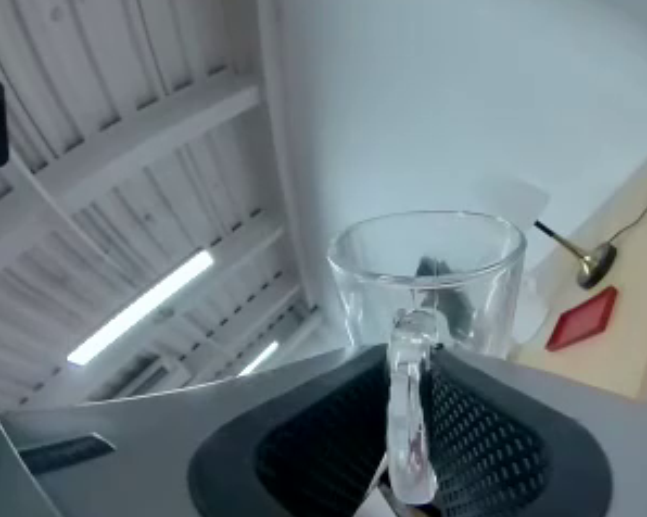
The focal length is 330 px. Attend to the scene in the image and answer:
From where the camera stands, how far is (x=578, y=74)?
700 millimetres

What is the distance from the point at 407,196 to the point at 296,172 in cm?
134.1

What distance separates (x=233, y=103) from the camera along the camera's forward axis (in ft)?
6.91

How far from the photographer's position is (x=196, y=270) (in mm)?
2599

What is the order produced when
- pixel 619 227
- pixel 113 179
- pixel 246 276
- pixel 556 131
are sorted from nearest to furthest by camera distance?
pixel 619 227, pixel 556 131, pixel 113 179, pixel 246 276

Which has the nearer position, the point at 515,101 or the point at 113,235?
the point at 515,101

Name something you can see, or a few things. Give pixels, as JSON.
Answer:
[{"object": "clear glass mug", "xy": [426, 270]}]

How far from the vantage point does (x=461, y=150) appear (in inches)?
51.82

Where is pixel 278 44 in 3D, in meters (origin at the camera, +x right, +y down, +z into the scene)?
(-0.345, -1.317, 1.829)

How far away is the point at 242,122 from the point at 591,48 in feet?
8.73

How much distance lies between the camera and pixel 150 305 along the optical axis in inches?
97.36

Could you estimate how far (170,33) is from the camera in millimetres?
1749

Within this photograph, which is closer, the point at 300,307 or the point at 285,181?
the point at 285,181

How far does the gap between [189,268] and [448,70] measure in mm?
2227

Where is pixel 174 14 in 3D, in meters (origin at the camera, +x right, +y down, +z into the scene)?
(-1.004, -1.405, 1.661)

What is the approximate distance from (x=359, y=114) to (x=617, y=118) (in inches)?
51.59

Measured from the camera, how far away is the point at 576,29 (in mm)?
610

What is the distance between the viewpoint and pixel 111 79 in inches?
68.59
